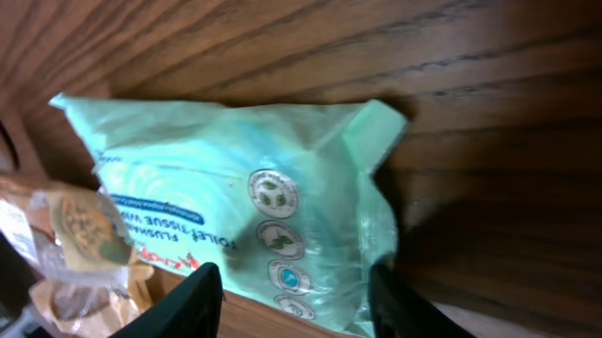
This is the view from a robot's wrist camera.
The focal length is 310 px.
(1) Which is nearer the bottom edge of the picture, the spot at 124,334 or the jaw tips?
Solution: The spot at 124,334 is nearer the bottom of the picture than the jaw tips.
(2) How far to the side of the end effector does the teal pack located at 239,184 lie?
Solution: From here, 0.016 metres to the left.
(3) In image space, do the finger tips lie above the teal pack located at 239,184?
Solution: No.
